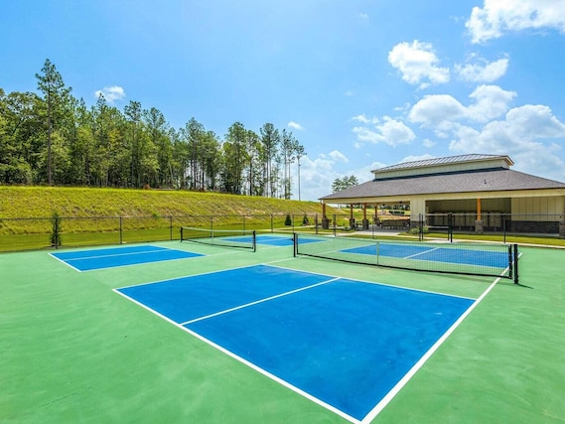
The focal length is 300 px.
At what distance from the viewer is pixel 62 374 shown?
3.87 m

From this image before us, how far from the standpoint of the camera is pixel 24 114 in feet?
154

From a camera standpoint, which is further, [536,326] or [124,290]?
[124,290]

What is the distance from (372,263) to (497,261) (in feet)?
18.0

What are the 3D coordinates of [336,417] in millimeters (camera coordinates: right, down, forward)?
(530, 2055, 3061)

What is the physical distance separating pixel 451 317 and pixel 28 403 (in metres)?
6.74

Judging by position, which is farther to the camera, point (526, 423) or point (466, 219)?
point (466, 219)

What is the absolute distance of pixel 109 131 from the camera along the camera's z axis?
56173 millimetres

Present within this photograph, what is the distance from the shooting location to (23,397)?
3363 millimetres

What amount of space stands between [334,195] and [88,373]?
31620 mm

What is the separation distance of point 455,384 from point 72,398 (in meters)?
4.45

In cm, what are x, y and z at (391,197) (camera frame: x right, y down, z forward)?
(1000, -138, 2839)

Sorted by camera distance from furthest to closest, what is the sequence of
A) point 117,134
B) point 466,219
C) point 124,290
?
point 117,134 > point 466,219 > point 124,290

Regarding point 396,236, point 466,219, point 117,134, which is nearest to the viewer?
point 396,236

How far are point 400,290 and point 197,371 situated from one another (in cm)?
598

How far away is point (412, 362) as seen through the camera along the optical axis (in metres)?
4.20

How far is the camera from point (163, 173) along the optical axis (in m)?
69.0

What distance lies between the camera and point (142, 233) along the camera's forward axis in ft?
90.3

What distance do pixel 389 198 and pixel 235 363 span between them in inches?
1062

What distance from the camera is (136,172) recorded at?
6209cm

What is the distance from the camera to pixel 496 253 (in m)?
15.5

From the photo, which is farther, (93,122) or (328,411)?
(93,122)

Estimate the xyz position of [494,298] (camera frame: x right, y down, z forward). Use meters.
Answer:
(5.05, 2.06, 7.46)
